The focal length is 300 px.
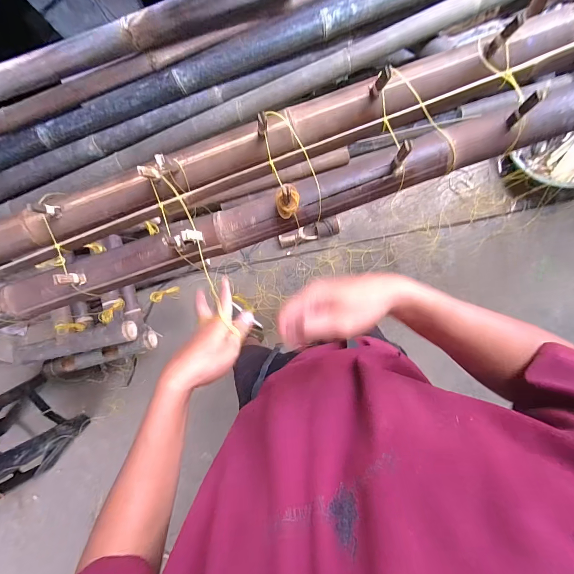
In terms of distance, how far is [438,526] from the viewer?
0.599ft

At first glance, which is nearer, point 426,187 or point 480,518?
point 480,518

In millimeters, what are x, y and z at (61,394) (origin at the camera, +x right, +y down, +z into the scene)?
(-1059, 507, 1434)

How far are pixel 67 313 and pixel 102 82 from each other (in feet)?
3.07

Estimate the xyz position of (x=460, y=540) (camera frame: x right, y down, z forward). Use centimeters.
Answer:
(9.9, 14.4, 17.3)

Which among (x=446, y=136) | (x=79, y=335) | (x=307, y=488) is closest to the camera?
(x=307, y=488)

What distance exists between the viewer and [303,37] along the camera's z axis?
88.6 centimetres

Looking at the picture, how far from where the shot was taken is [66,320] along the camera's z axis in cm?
132.3

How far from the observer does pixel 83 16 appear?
1286 millimetres

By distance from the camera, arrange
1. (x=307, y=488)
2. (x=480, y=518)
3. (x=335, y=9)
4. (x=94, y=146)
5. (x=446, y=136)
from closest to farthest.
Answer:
(x=480, y=518)
(x=307, y=488)
(x=446, y=136)
(x=335, y=9)
(x=94, y=146)

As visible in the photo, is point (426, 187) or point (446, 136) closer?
point (446, 136)

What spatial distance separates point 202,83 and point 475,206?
4.044ft

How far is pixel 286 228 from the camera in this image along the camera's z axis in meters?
0.52

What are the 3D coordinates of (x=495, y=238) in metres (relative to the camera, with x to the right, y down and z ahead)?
(0.975, -0.226, 1.429)

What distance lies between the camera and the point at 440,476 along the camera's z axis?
0.21 m

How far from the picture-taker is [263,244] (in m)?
1.45

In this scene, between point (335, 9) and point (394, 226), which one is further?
point (394, 226)

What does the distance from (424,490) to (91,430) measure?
70.23 inches

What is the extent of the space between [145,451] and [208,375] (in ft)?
0.33

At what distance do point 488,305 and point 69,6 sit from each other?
89.36 inches

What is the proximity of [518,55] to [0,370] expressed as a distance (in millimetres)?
2345

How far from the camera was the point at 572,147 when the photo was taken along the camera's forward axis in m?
1.25

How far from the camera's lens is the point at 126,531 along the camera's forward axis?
309 millimetres
